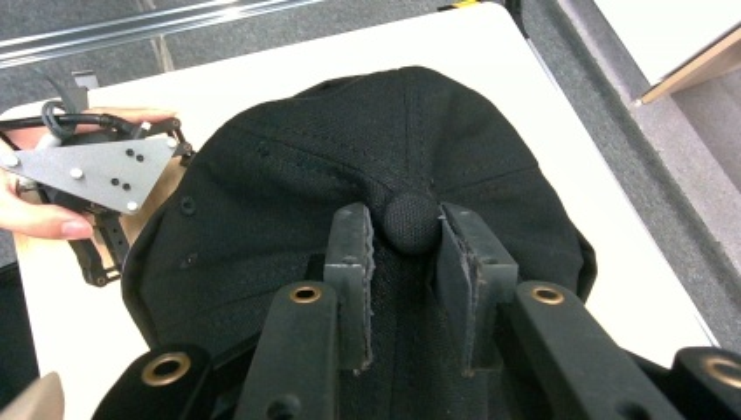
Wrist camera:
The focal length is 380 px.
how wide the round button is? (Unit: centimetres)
1.4 cm
